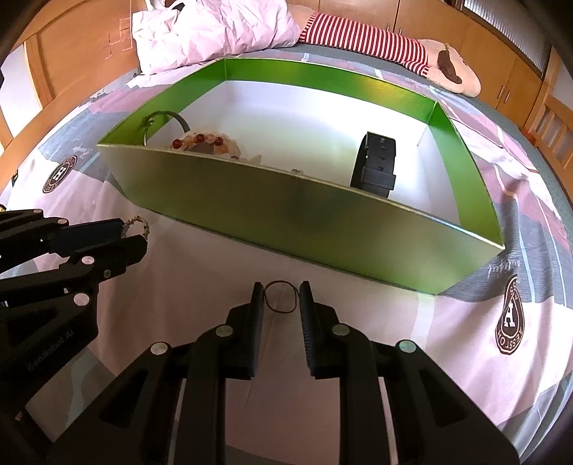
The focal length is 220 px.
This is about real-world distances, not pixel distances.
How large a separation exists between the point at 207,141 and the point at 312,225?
0.12 metres

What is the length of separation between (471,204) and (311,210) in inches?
4.68

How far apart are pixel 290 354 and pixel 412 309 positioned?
89mm

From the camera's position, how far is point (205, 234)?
0.15 metres

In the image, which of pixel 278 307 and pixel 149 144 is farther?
pixel 149 144

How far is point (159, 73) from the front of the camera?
0.41 m

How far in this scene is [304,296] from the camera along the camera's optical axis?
4.03 inches

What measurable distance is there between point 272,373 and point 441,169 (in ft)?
0.72

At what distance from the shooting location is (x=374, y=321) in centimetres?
12.5

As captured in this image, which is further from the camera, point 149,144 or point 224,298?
point 149,144

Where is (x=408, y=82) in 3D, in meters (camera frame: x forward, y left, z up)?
(0.413, -0.336, 0.403)

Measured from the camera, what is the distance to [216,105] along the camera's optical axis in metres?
0.24

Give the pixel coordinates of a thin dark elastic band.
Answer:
(281, 284)

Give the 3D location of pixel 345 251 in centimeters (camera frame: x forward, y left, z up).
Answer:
(12.3, -3.6, -1.1)

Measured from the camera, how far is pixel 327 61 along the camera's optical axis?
0.45 m

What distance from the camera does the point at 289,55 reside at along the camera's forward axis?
1.518ft

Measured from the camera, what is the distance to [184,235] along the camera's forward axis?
15.4 cm

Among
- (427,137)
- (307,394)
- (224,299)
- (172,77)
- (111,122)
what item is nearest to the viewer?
(307,394)
